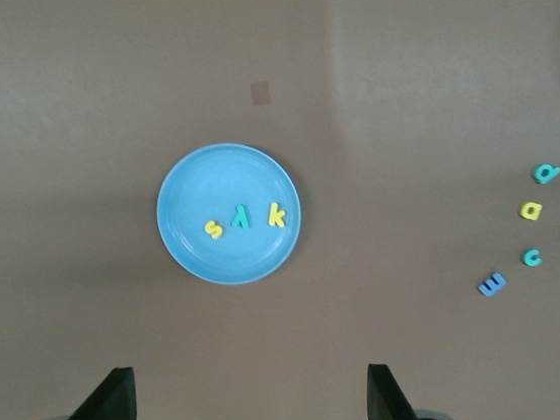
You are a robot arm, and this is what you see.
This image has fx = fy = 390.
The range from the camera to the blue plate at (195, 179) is 54.6 cm.
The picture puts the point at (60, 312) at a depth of 59.0 cm.
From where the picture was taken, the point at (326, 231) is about 57.1 cm away.
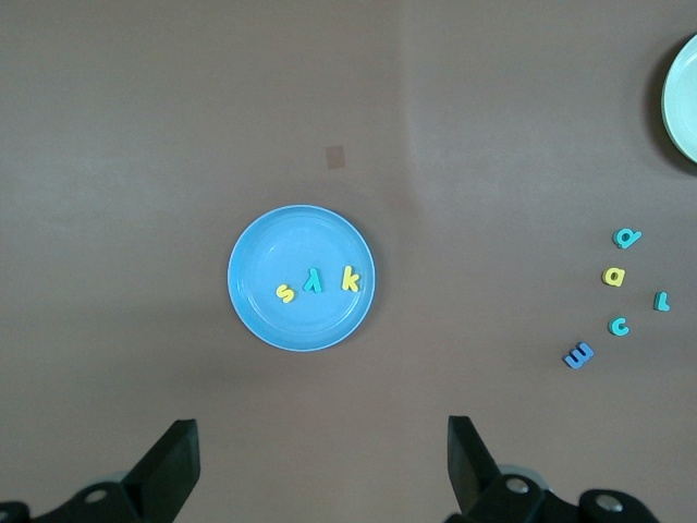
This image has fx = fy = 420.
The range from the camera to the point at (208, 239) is 58.5 cm.
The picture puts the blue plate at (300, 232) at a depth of 57.7 cm.
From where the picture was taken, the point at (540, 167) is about 57.1 cm away.
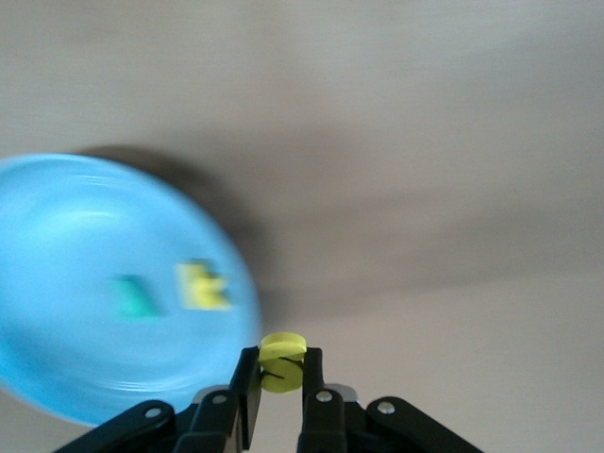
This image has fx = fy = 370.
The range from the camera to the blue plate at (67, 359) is 26.3 cm.
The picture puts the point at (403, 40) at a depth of 18.3 cm.
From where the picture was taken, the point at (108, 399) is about 26.9 cm away.
